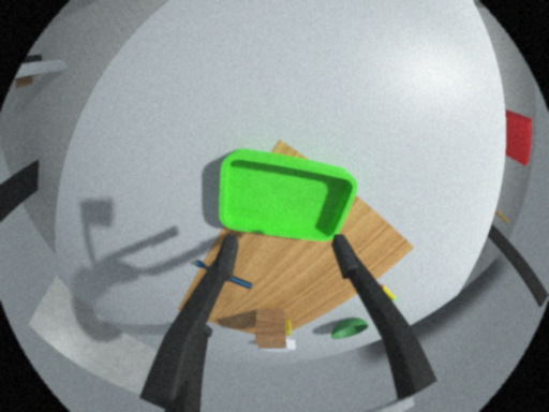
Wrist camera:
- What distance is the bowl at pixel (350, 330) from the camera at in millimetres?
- 373 millimeters
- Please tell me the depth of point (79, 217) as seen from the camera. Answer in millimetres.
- 199 millimeters
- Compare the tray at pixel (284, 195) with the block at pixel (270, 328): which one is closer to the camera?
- The tray
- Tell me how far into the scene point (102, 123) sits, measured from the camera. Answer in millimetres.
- 129 millimeters
